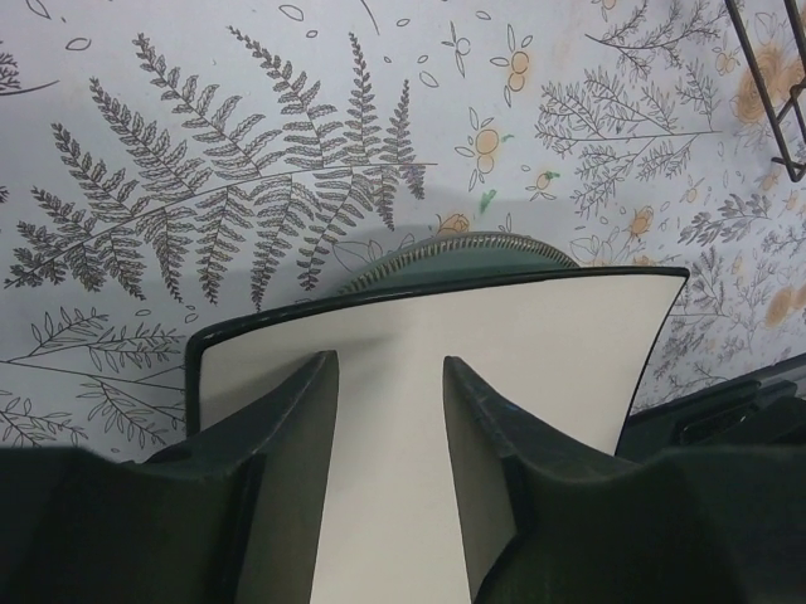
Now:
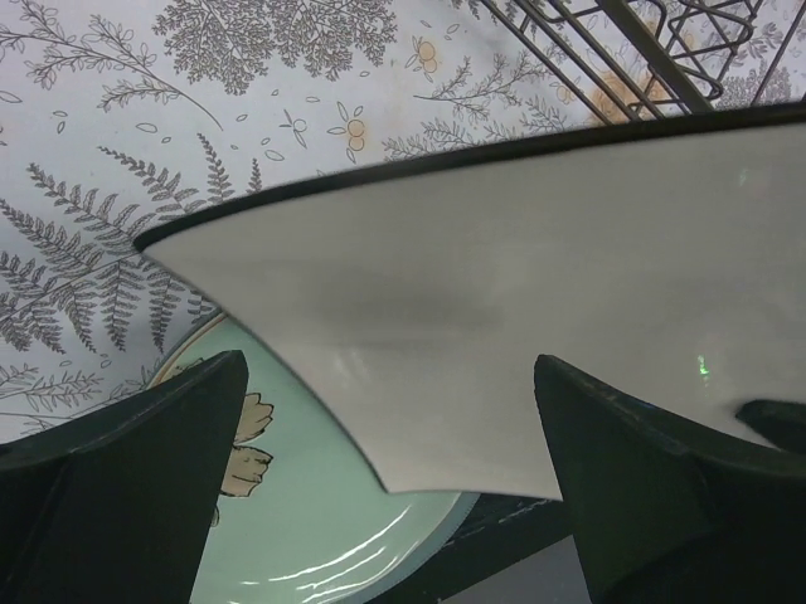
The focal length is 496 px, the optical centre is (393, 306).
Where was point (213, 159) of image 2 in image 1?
[361, 70]
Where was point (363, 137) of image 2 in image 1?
[524, 76]
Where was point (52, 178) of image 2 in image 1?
[163, 59]
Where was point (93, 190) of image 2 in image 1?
[213, 86]
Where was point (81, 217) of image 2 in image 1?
[191, 120]
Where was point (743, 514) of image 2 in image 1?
on the gripper
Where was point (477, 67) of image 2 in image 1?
[653, 12]
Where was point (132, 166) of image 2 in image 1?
[266, 62]
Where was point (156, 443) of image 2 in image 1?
on the gripper
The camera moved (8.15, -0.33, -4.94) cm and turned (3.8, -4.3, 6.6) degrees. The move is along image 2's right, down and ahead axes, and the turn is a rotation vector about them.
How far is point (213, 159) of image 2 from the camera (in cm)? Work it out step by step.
Same point in image 1: (361, 70)
Lens distortion: small
Corrected for the turn = (361, 70) rotated by (-3.8, 4.3, -6.6) degrees = (374, 113)
Shift in x = 374 - 213 = 161 px
Pixels from centre = 374 - 393 = -19 px
Depth = (focal length * move right - pixels from centre * move ahead) / shift = (496 * 8.15 - (-19) * (-4.94)) / 161 = (4042.4 - 93.86) / 161 = 3948.54 / 161 = 24.5 cm
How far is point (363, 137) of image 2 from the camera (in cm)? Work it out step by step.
Same point in image 1: (524, 76)
Lens distortion: small
Corrected for the turn = (524, 76) rotated by (-3.8, 4.3, -6.6) degrees = (535, 95)
Shift in x = 535 - 363 = 172 px
Pixels from centre = 535 - 393 = 142 px
Depth = (focal length * move right - pixels from centre * move ahead) / shift = (496 * 8.15 - 142 * (-4.94)) / 172 = (4042.4 - (-701.48)) / 172 = 4743.88 / 172 = 27.6 cm
